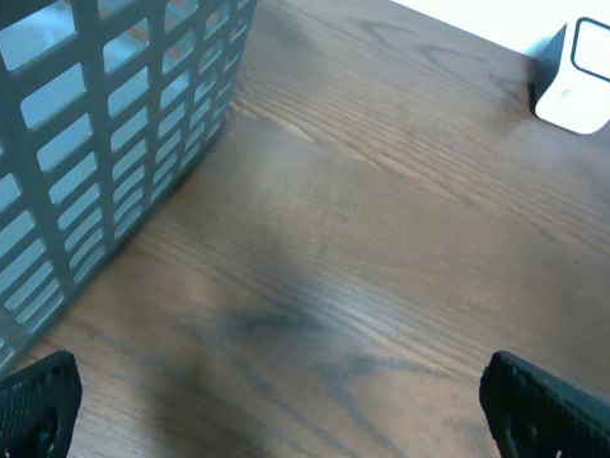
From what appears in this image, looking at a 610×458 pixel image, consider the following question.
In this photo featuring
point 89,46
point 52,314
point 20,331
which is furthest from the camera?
point 52,314

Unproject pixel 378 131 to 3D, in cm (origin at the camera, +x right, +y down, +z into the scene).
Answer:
(7.7, -10.3, 44.4)

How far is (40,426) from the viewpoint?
80 millimetres

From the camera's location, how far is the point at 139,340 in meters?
0.271

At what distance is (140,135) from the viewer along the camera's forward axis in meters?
0.233

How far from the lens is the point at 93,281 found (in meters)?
0.282

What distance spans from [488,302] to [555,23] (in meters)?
0.439

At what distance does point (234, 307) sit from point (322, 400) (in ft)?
0.294

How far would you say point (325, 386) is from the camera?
292 millimetres

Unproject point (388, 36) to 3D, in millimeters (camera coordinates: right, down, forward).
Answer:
(108, -253, 548)

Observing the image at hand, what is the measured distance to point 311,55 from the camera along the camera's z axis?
0.483m

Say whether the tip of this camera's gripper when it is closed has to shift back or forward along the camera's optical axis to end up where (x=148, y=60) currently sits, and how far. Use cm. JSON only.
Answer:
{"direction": "forward", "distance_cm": 9.7}

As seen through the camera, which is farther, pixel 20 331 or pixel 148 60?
pixel 20 331

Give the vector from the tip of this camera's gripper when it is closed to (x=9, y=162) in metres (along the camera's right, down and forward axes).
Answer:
(-0.102, -0.058, 0.049)

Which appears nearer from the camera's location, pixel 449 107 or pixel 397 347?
pixel 397 347

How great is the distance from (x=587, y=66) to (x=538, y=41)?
0.421 ft

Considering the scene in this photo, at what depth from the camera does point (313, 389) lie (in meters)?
0.289

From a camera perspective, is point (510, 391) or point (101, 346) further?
point (101, 346)

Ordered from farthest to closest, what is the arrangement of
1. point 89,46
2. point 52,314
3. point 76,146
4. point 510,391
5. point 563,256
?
point 563,256 > point 52,314 > point 76,146 > point 89,46 > point 510,391

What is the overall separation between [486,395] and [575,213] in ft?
1.487

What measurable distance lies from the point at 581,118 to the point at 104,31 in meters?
0.557

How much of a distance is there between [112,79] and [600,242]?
49.1 centimetres

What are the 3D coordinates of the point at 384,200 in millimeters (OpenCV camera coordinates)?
(74, -27, 396)

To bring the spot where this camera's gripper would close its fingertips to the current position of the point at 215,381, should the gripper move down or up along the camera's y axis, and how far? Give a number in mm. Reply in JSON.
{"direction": "down", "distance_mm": 68}

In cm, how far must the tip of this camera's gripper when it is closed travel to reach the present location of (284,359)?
20.7

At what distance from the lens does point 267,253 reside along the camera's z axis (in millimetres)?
332

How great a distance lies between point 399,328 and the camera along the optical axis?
13.07 inches
